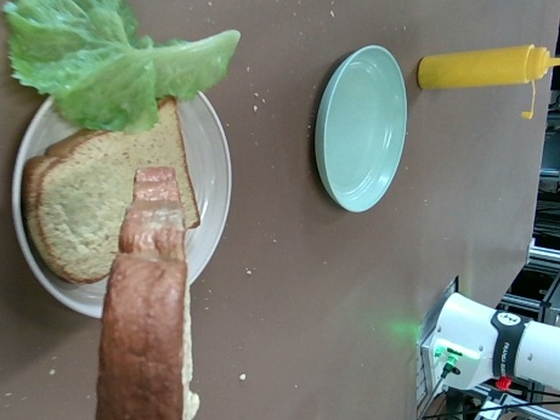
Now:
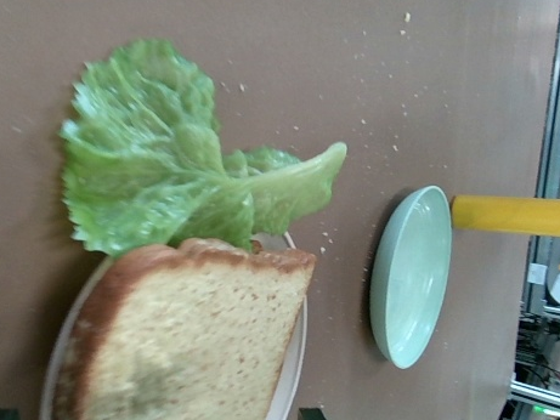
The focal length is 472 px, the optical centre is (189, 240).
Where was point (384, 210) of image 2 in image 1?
[325, 72]
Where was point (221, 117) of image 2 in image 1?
[129, 1]
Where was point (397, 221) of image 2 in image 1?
[333, 80]
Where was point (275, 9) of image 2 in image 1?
out of view
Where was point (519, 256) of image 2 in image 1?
[533, 120]
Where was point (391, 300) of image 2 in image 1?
[343, 154]
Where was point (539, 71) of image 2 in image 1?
out of view
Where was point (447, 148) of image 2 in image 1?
[405, 10]
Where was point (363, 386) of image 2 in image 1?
[321, 229]
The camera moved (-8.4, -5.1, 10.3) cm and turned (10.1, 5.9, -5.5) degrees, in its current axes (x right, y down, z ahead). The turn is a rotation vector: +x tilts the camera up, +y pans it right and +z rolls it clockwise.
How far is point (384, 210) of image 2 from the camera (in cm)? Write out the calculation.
Match in image 1: (325, 72)
Lens distortion: small
Without the rotation = (325, 72) rotated by (-10.1, -5.9, 5.5) degrees = (280, 174)
Shift in x = 280 - 384 = -104 px
Pixels from centre = 280 - 189 = 91 px
Depth = (focal length × move right - pixels from centre × move ahead) / shift = (472 × (-8.4) - 91 × 10.3) / (-104) = (-3964.8 - 937.3) / (-104) = -4902.1 / (-104) = 47.1 cm
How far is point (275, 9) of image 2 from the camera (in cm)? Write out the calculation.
Match in image 1: out of view, so can't triangulate
Estimated depth ≈ 29.5 cm
